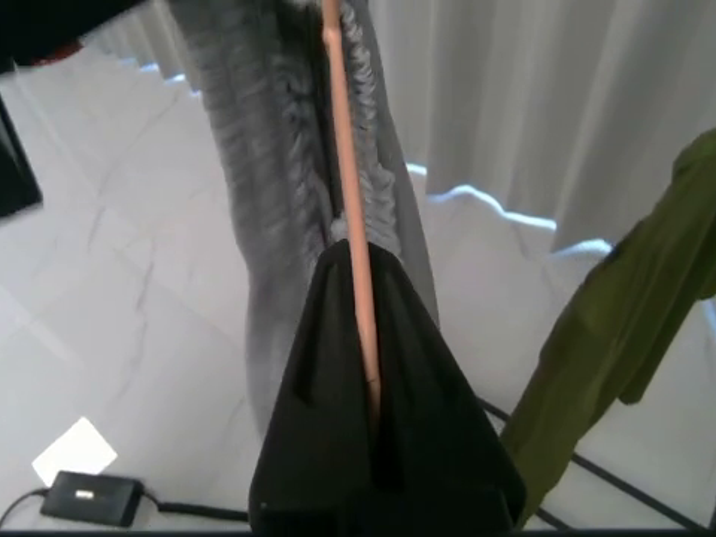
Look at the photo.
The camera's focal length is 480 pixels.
Say how far point x=452, y=133 is from point x=560, y=163. In feet, please. Reply in plain English.
Somewhere around 1.0ft.
Which is at a greater distance from the camera, point x=239, y=421 or point x=452, y=133? Reply in plain English.
It's point x=452, y=133.
Range to point x=58, y=443? In feet, please. Reply in plain English.
About 3.7ft.
